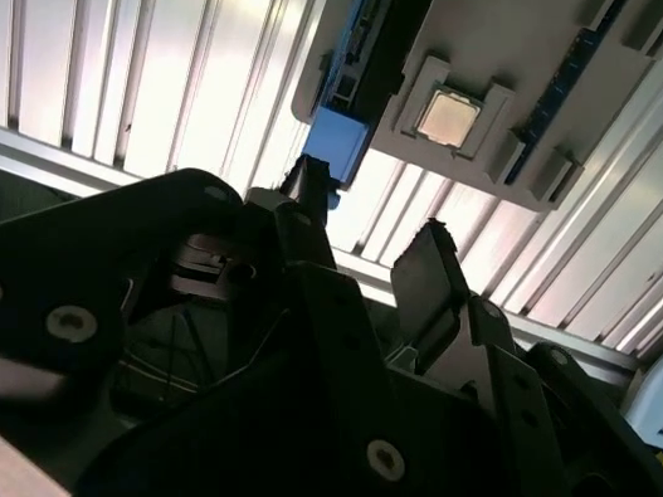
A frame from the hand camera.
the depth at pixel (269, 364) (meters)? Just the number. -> 0.080
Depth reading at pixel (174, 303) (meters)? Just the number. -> 0.100
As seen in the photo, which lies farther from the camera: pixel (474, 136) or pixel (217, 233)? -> pixel (474, 136)
